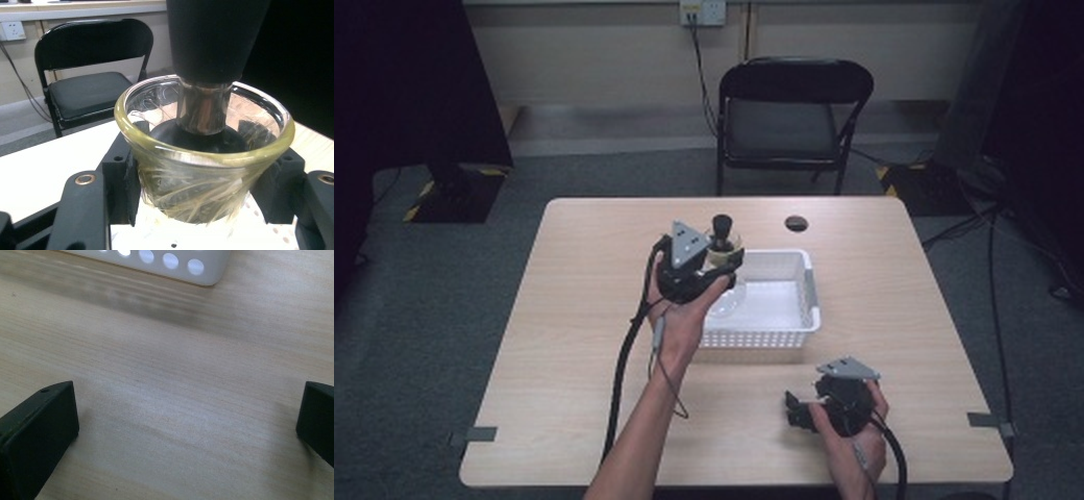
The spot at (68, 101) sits 96.2 cm from the camera.
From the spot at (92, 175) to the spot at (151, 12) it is 171.9 cm.
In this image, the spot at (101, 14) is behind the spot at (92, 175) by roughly 126.8 cm.
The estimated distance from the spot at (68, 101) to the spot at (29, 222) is 98.3 cm.
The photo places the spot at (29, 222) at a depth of 6.4 cm.
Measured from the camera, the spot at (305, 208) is 6.9 cm away.
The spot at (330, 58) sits 75.9 cm from the camera.
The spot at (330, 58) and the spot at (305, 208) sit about 89.7 cm from each other.
